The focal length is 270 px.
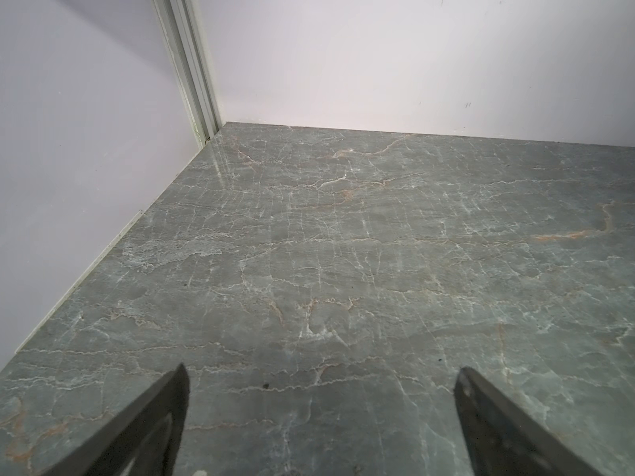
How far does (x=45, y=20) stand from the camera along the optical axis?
0.749 feet

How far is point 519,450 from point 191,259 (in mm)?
250

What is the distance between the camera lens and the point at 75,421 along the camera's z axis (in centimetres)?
16.6

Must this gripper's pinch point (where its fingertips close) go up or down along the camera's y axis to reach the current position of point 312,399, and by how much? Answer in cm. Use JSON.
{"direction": "down", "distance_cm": 4.6}

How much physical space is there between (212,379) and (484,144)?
42.3 centimetres

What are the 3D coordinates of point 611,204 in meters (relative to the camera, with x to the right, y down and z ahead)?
(0.315, -0.034, 0.290)

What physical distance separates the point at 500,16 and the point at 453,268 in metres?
0.296

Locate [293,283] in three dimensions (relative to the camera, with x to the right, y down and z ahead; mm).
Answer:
(-20, 37, 230)

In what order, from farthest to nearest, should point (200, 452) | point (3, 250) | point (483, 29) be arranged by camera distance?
point (483, 29), point (3, 250), point (200, 452)

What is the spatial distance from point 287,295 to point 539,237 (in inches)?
9.61

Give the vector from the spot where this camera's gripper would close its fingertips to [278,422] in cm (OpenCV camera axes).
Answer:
(-2.2, 5.5, 6.9)

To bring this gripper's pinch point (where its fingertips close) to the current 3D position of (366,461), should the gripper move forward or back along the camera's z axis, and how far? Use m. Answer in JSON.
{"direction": "forward", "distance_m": 0.056}

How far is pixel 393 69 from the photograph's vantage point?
1.200ft

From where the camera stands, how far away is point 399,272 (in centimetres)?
23.6

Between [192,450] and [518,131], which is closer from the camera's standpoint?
[192,450]

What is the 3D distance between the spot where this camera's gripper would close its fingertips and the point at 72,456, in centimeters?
6.3

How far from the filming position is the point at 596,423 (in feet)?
0.527

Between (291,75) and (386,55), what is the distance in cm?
13.5

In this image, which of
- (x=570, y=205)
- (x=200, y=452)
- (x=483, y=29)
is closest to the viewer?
(x=200, y=452)

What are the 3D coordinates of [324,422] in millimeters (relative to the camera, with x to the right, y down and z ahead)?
(4, 104, 163)

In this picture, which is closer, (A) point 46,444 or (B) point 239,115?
(A) point 46,444

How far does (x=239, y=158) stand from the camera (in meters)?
0.368

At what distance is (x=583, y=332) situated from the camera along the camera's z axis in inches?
7.75

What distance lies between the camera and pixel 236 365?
186 millimetres

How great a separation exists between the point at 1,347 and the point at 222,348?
0.636 ft

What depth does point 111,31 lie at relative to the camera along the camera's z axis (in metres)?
0.285
